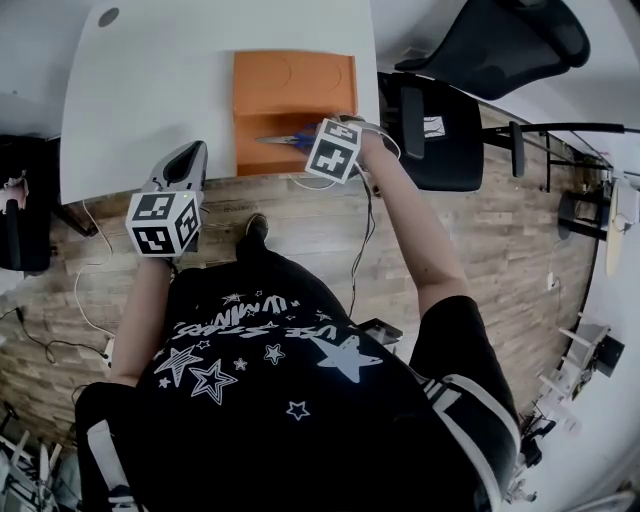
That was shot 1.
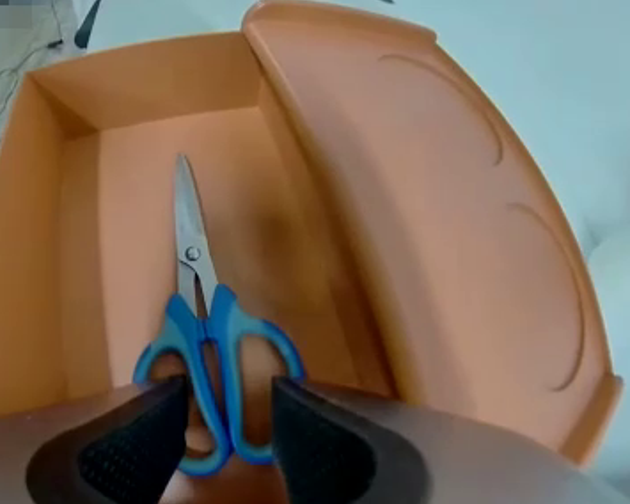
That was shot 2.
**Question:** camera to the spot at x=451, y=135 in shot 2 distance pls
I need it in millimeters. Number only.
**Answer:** 158

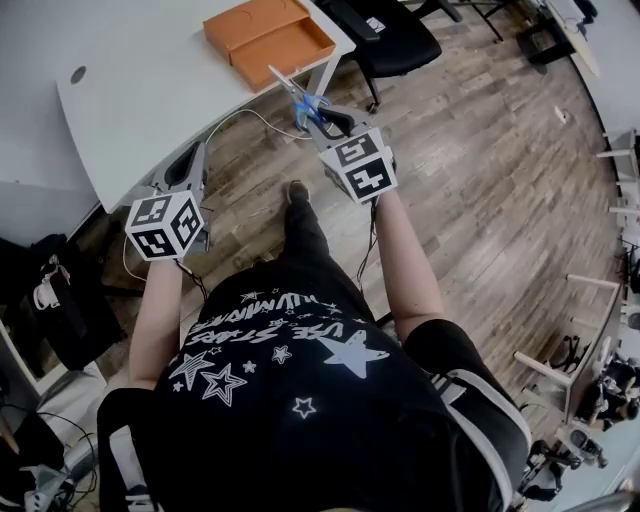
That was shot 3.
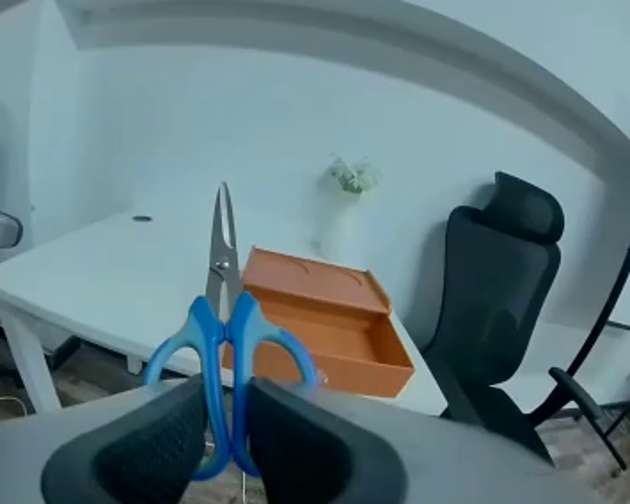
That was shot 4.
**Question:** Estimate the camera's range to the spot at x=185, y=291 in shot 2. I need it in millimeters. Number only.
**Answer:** 108

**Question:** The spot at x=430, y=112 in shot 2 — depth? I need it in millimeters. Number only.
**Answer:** 159

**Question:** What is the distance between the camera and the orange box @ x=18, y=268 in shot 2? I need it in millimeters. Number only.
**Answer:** 67

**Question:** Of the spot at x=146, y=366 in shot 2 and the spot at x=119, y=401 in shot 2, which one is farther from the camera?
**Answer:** spot at x=146, y=366 in shot 2

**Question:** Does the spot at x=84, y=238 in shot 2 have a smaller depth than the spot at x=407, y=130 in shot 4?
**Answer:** Yes.

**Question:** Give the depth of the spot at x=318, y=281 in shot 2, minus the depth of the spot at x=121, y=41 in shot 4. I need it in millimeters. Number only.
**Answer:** -452

